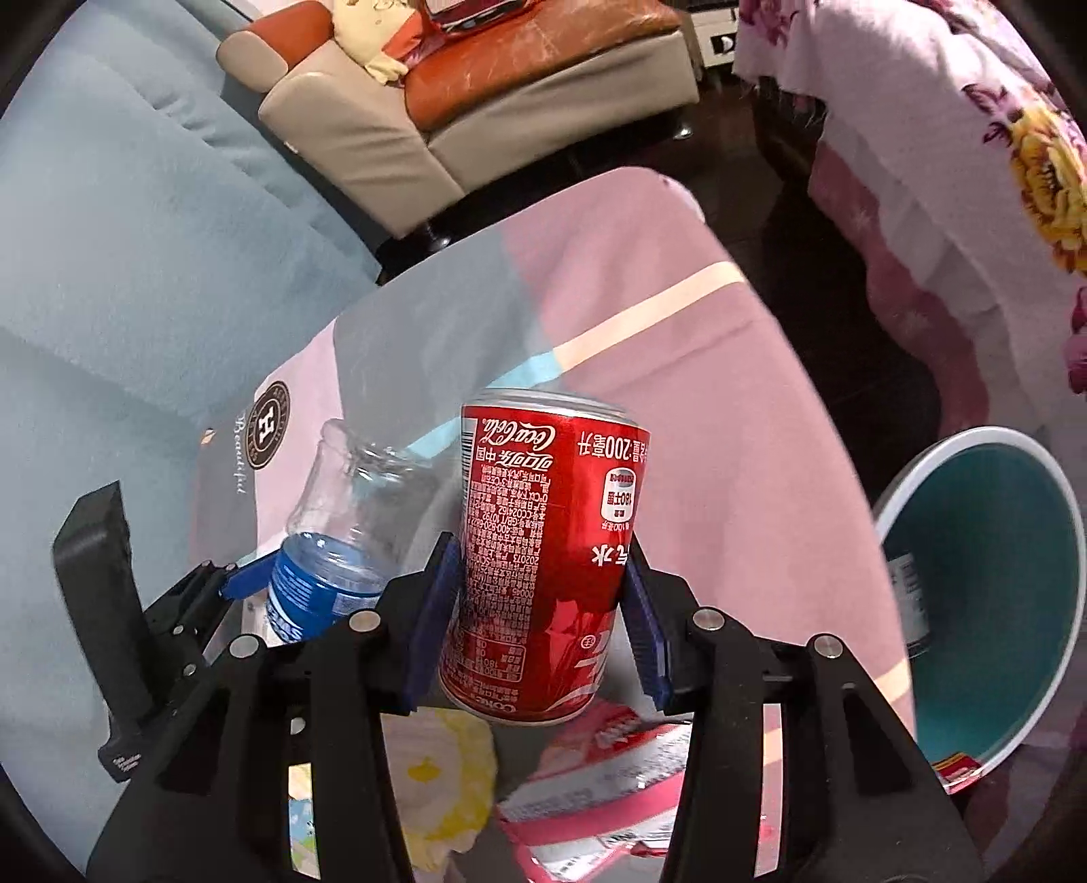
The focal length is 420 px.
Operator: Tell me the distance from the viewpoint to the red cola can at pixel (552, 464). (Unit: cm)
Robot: 9.6cm from the camera.
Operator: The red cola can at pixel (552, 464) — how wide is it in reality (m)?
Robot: About 0.042m.
